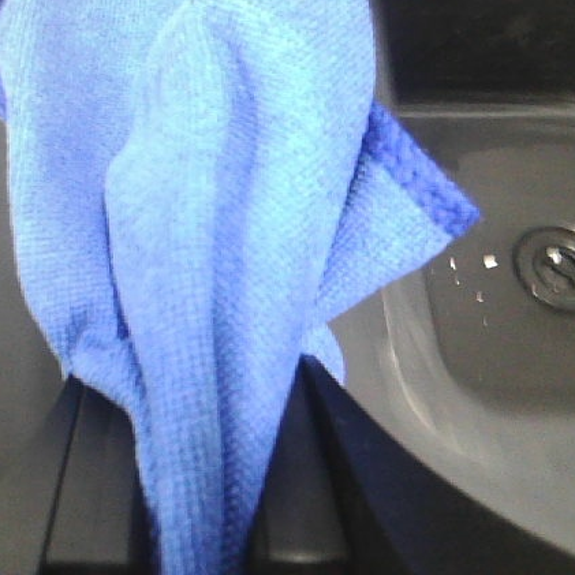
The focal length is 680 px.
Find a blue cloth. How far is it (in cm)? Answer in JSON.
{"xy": [209, 193], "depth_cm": 10.1}
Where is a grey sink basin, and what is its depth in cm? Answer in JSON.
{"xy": [523, 385], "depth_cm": 64.0}
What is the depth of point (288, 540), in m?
0.078
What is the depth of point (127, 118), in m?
0.126
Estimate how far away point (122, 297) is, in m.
0.103
